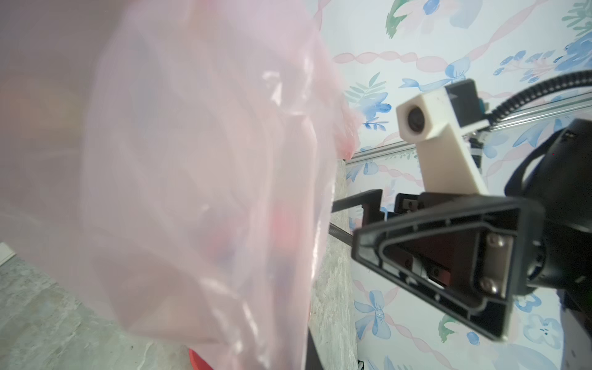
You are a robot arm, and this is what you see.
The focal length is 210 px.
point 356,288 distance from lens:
80.6 cm
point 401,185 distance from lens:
81.3 cm
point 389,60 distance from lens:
50.6 cm
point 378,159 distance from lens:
88.7 cm
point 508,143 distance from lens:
67.1 cm
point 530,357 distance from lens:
53.2 cm
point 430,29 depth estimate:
44.0 cm
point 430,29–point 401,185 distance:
50.1 cm
